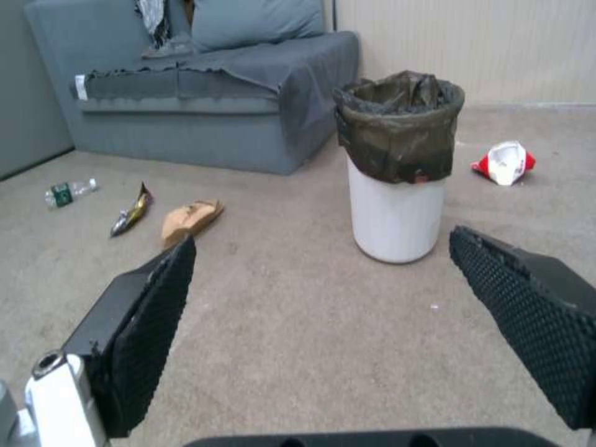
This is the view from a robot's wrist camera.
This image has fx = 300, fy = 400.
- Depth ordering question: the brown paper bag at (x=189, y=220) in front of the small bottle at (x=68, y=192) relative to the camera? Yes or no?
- yes
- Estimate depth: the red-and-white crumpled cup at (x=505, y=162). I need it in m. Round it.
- approximately 0.83 m
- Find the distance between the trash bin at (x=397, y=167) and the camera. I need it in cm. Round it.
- approximately 53 cm
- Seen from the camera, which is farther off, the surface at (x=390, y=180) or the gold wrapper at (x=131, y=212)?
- the gold wrapper at (x=131, y=212)
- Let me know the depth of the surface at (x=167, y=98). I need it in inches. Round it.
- approximately 45 in
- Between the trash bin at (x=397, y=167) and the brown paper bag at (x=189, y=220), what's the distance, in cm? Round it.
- approximately 55 cm
